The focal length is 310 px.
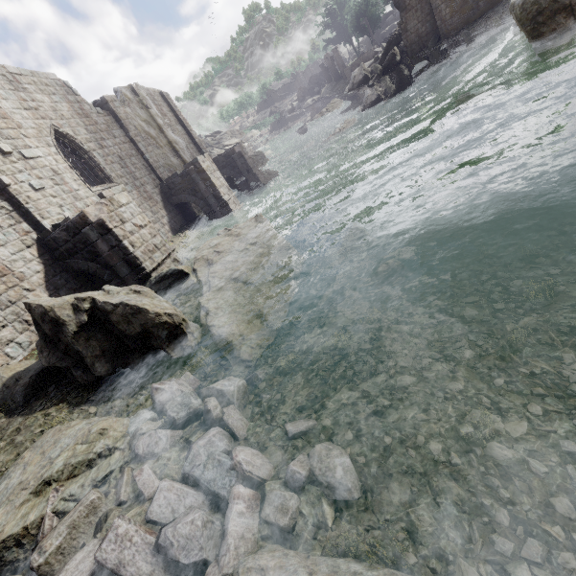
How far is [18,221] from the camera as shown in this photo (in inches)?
420

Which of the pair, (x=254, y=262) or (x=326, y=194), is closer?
(x=254, y=262)

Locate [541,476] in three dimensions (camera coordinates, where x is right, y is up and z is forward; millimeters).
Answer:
(2384, -1777, 2948)

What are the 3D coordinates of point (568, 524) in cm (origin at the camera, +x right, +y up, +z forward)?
(234, -197, 262)

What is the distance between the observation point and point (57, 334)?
679 cm

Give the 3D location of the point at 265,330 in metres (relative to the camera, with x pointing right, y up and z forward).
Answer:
(-0.48, -0.89, 6.56)

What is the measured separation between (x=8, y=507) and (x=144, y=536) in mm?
2674

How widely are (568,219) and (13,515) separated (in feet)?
33.4

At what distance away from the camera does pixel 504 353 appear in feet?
13.6

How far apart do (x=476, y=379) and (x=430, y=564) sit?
2.16m

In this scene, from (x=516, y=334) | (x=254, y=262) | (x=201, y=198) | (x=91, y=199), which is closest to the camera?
(x=516, y=334)

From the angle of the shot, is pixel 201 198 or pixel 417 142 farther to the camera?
pixel 201 198

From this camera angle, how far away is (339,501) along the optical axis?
347cm

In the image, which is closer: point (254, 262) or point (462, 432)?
point (462, 432)

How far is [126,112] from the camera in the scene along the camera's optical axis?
19614mm

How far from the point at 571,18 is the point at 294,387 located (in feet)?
46.9

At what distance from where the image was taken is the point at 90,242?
10.8 meters

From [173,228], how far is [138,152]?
207 inches

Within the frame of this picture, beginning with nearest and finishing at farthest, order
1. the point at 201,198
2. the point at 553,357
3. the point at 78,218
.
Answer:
1. the point at 553,357
2. the point at 78,218
3. the point at 201,198

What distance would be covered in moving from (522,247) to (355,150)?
16875 millimetres

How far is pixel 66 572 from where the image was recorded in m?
3.41

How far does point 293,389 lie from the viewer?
5.09 m

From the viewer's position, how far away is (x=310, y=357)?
559cm
